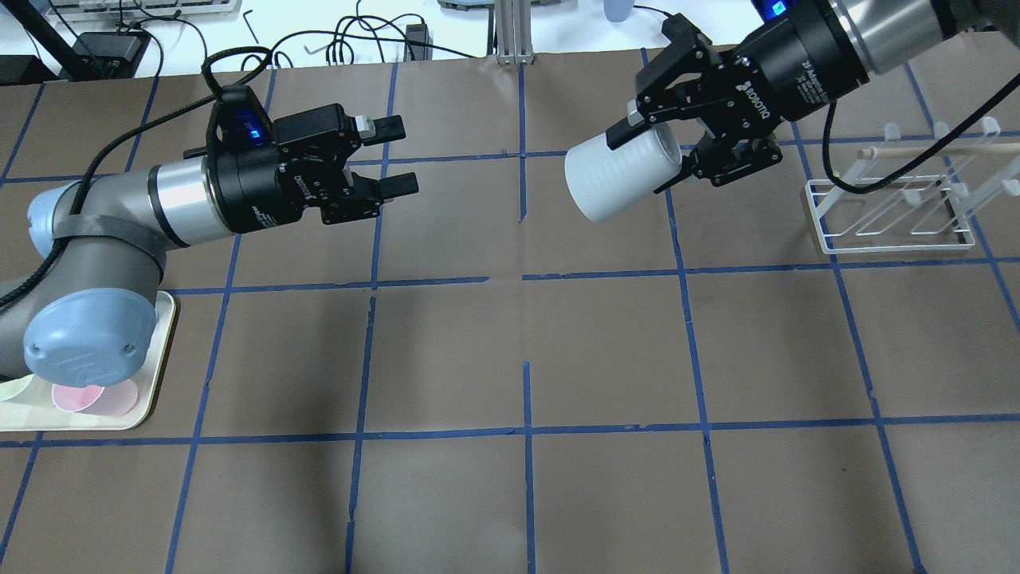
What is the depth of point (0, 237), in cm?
97.8
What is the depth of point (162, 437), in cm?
80.7
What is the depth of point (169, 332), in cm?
87.4
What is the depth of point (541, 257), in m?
0.90
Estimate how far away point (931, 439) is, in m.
0.75
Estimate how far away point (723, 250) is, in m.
0.88
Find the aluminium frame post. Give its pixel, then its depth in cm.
(513, 17), 96.8 cm
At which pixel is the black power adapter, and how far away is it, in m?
(419, 33), 1.217 m
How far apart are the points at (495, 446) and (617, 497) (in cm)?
17.8
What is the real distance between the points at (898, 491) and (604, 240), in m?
0.52
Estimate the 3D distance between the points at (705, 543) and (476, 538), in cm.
29.6
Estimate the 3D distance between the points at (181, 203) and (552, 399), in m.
0.53
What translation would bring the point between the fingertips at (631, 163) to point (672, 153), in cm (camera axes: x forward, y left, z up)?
-1.3, -3.3, 0.6
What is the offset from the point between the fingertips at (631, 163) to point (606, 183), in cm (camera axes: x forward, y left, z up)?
-2.0, 2.6, -2.1
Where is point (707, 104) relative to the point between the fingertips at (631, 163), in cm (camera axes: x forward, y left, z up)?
-7.2, -4.2, 2.9
